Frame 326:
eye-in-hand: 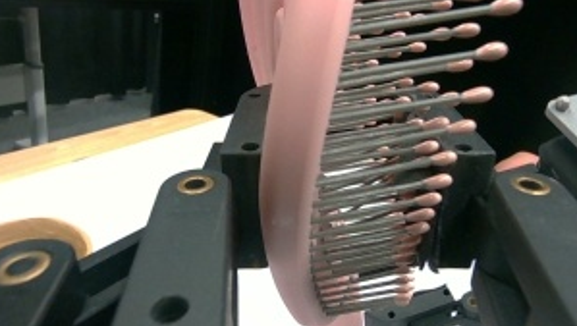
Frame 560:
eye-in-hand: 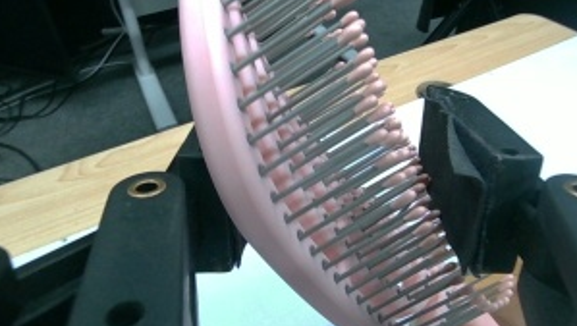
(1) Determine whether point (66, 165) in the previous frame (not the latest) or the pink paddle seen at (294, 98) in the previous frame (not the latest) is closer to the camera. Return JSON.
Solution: {"answer": "pink paddle seen at (294, 98) in the previous frame (not the latest)"}
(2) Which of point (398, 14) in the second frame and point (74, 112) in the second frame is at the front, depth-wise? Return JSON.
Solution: {"answer": "point (74, 112) in the second frame"}
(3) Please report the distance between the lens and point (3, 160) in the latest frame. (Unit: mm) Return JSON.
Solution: {"answer_mm": 1349}
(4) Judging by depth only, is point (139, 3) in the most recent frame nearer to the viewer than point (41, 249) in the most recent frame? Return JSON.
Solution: {"answer": false}
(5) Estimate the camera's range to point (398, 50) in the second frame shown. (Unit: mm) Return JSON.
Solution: {"answer_mm": 1672}
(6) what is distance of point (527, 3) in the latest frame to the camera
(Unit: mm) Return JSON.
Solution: {"answer_mm": 1240}
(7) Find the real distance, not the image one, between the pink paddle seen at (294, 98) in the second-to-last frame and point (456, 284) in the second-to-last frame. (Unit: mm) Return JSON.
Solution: {"answer_mm": 347}
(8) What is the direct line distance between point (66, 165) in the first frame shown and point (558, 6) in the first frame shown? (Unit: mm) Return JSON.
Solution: {"answer_mm": 1098}
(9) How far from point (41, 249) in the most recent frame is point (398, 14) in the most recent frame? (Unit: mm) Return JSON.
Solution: {"answer_mm": 1929}
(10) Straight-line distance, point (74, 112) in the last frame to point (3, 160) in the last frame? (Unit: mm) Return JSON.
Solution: {"answer_mm": 276}
